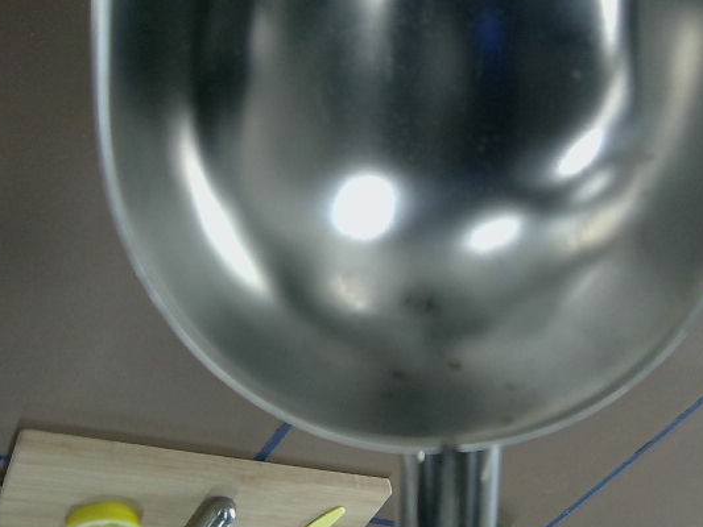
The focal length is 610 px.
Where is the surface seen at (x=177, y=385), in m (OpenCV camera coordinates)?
(-0.133, 0.093, 0.475)

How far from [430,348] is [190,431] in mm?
393

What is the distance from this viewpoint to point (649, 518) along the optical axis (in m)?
0.78

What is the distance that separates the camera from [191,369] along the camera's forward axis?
468mm

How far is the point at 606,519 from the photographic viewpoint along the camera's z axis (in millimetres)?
752

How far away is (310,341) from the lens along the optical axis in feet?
0.56

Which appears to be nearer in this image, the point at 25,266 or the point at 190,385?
the point at 25,266

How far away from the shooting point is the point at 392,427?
0.15m

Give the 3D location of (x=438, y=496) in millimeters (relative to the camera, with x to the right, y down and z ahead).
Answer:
(21, 56, 147)

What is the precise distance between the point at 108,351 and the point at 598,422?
47.1 centimetres

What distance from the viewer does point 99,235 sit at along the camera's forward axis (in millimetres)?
384

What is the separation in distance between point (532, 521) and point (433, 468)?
0.65 meters

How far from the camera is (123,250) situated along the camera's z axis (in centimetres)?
39.4

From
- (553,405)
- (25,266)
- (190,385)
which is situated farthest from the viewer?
(190,385)

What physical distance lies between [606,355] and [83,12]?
0.947 ft

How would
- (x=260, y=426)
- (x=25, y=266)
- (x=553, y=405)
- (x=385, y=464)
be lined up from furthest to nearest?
(x=385, y=464) > (x=260, y=426) > (x=25, y=266) > (x=553, y=405)

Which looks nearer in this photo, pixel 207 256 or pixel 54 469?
pixel 207 256

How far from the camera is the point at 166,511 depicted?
54.0cm

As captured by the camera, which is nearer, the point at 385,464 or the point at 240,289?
the point at 240,289

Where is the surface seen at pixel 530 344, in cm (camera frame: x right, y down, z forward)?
(5.0, 2.3, 16.9)

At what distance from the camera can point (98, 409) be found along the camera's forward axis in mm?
475

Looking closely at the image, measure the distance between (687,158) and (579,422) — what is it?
490 mm

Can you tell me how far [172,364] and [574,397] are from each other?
0.35 meters
